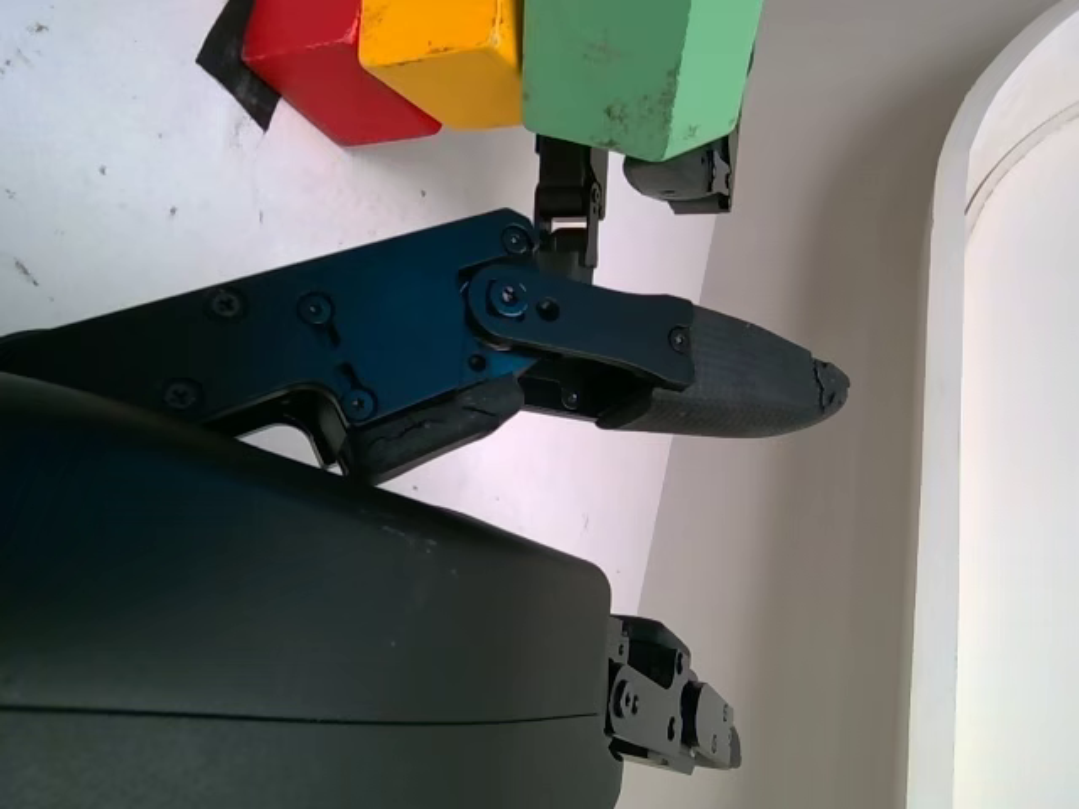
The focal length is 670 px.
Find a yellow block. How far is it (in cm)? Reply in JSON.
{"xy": [447, 54], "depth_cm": 18.4}
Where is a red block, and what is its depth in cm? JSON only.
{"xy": [300, 42], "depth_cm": 20.0}
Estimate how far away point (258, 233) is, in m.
0.226
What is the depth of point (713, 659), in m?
0.853
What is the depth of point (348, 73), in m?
0.209
